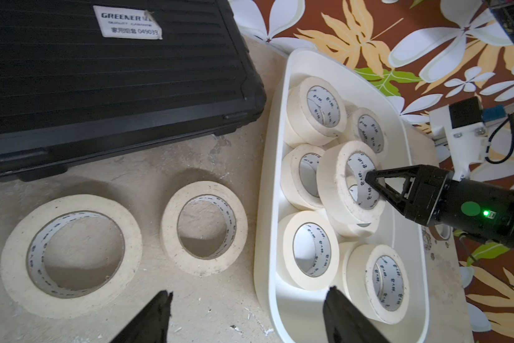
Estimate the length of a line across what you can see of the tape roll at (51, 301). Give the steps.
Actual span ≈ 11.1 cm
Edge pixels: (52, 200), (89, 311)
Span in the image = √((89 - 52)² + (311 - 200)²) = 117 px
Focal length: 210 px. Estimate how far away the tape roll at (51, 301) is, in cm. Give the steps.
Distance from the camera = focal length × actual span / span in the image = 210 × 11.1 / 117 = 19.9 cm
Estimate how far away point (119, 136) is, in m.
0.233
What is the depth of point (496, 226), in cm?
21.6
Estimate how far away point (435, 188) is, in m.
0.244
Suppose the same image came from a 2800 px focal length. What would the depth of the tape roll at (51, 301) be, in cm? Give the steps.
Distance from the camera = focal length × actual span / span in the image = 2800 × 11.1 / 117 = 265.6 cm
